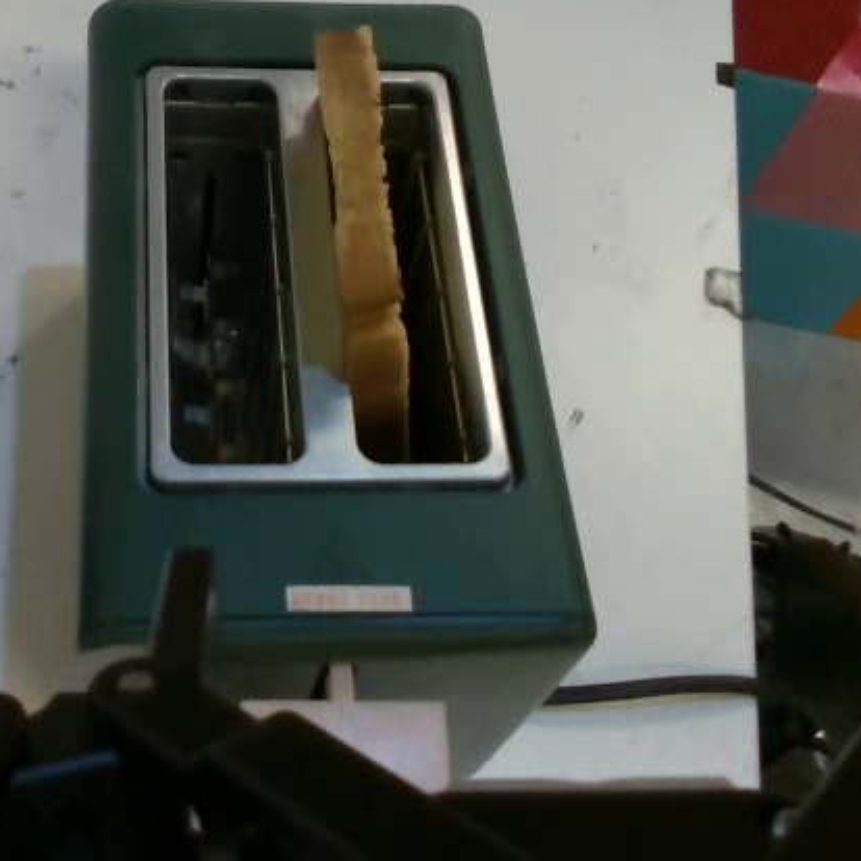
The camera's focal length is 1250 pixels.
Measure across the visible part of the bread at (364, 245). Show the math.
Physical size ≈ 1.3 cm
Edges: (335, 249), (391, 243)
Size in the image = √((391 − 335)² + (249 − 243)²) = 56 px
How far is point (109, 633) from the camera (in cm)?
28.7
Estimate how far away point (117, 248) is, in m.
0.346
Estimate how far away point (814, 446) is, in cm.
113.7
